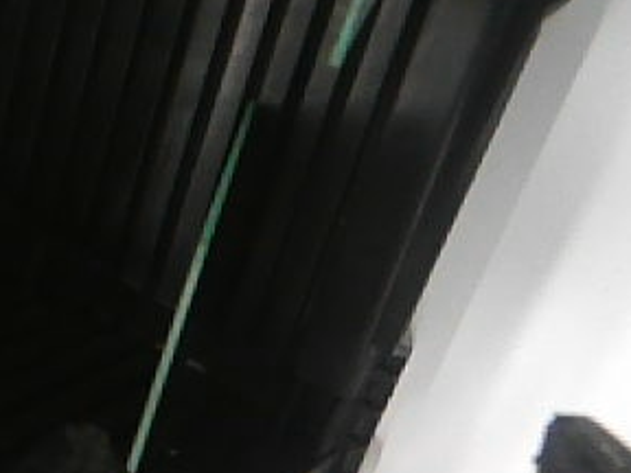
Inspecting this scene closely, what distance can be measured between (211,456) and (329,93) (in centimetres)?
7.8

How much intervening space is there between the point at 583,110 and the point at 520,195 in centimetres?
2.3

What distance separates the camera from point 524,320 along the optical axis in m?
0.239

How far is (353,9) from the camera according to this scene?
0.480 feet

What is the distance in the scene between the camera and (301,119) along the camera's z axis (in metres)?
0.223

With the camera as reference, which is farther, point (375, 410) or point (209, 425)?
point (375, 410)

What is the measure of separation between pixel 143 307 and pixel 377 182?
0.219 ft

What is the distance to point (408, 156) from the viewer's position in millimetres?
214

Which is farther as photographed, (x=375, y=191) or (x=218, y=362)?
(x=218, y=362)

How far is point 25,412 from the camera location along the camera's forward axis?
20.6 centimetres

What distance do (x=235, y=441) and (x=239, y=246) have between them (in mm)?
42

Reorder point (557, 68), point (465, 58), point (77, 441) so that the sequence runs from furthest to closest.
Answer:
point (557, 68) > point (465, 58) > point (77, 441)

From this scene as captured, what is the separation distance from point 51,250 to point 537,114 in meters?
0.117

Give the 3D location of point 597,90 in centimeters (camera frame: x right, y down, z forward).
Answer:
(5.9, -3.0, 22.5)

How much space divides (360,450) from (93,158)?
0.302 feet

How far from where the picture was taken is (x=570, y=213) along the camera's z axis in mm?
231

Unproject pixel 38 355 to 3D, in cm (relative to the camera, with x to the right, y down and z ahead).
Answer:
(-5.8, 2.5, 22.4)

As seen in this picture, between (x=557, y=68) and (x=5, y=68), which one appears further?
(x=5, y=68)

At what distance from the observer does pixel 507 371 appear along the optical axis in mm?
243

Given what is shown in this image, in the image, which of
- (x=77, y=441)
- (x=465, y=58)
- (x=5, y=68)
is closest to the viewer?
(x=77, y=441)

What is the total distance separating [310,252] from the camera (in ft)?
0.750

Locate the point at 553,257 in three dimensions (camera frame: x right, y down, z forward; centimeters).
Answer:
(5.2, 0.5, 23.4)

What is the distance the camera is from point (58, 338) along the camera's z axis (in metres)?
0.233
